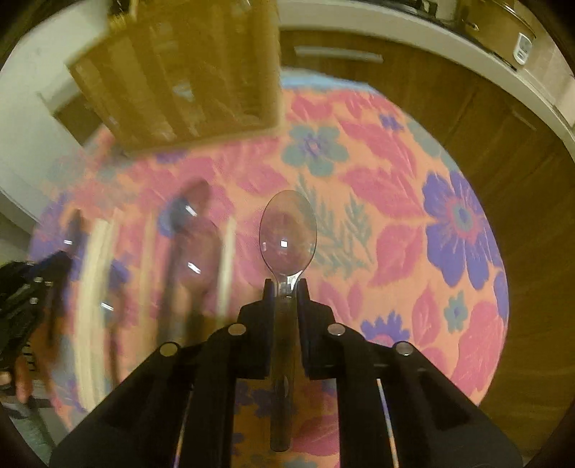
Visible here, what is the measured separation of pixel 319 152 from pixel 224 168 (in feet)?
0.277

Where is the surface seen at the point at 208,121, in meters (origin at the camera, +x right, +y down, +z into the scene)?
(-0.069, -0.099, 0.169)

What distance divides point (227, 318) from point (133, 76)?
0.648ft

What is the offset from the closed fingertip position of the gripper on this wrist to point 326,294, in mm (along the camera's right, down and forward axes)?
(25, 3, 9)

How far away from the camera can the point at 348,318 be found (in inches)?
5.17

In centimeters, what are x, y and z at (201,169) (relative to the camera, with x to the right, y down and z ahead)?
(-7.6, -5.8, 18.1)

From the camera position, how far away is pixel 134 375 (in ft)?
0.156

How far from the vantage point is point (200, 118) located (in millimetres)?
164

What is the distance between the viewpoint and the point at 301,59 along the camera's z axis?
274 mm

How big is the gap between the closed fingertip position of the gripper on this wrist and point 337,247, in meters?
0.049

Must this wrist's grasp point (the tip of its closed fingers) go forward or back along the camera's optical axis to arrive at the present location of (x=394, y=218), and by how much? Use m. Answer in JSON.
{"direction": "forward", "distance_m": 0.028}

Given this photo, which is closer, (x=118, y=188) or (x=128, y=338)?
(x=128, y=338)

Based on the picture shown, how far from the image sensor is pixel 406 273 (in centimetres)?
14.0

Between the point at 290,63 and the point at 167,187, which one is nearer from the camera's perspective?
the point at 167,187

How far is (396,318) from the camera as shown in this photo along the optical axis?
0.129m

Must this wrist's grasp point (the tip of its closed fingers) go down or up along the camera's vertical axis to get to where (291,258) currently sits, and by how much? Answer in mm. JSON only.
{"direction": "up", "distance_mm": 21}

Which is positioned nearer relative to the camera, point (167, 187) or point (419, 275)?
point (419, 275)

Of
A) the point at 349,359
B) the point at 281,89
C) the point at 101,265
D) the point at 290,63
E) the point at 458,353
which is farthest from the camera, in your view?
the point at 290,63

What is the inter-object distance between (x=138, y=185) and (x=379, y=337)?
0.800 feet

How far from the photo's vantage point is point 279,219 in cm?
15.3

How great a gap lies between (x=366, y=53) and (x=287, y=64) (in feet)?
0.433

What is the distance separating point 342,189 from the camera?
0.551ft

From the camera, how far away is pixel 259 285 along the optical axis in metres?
0.142

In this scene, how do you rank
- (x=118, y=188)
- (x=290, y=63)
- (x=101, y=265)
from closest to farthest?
(x=101, y=265) → (x=118, y=188) → (x=290, y=63)

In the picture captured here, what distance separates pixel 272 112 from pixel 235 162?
55 mm

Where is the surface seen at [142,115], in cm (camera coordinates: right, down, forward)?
(-13.0, -10.7, 14.7)

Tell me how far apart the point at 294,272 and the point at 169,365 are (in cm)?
9.2
